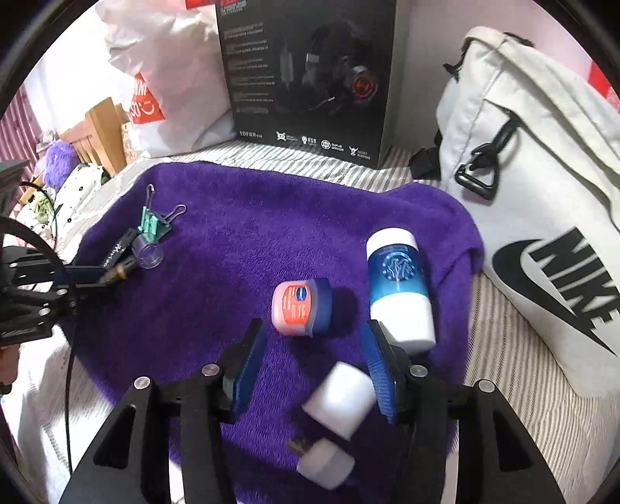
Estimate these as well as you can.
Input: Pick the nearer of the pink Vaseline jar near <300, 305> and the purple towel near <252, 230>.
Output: the pink Vaseline jar
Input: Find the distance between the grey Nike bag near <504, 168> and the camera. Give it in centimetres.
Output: 10.9 cm
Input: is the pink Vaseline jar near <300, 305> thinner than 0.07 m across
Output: yes
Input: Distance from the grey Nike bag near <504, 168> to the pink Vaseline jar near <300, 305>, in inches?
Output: 6.2 in
